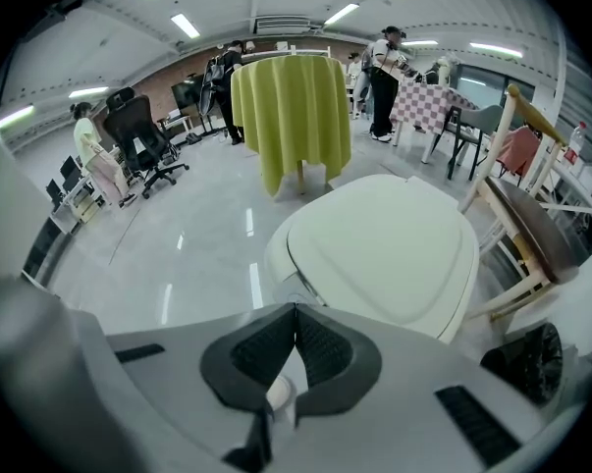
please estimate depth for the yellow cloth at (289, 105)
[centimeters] Roughly 50.9 centimeters.
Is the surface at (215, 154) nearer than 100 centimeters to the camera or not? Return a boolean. False
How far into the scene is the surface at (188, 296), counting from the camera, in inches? Roughly 22.0 inches.
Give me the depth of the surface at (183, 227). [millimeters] Roughly 865 millimeters.
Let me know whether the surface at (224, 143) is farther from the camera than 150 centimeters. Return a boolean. True
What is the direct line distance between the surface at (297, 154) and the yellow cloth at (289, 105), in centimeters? Roughly 23.7 centimeters.
